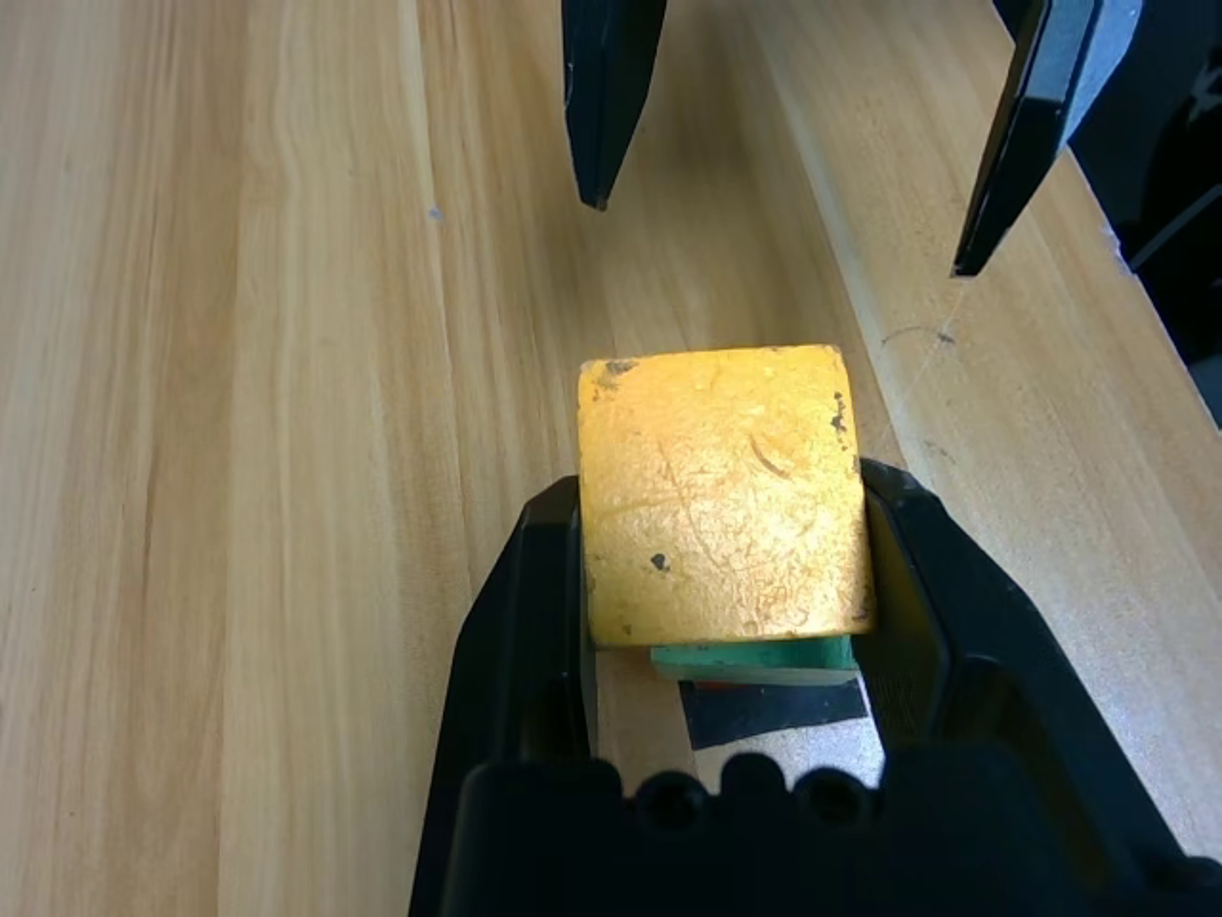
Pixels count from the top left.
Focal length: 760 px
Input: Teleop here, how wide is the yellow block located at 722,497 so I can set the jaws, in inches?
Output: 1.6 in
